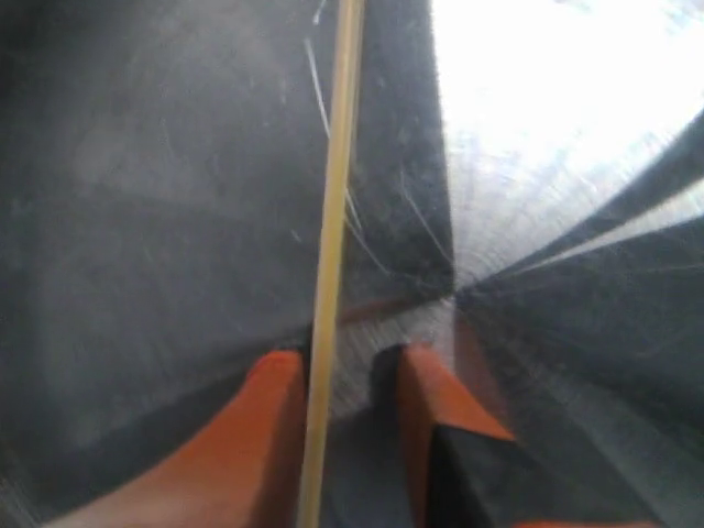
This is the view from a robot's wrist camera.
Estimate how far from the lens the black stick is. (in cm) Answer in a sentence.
No black stick in view, so I can't say.
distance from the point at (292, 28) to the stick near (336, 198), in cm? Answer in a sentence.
Measured in 3D, the distance from the point at (292, 28) to the stick near (336, 198) is 4.1 cm.
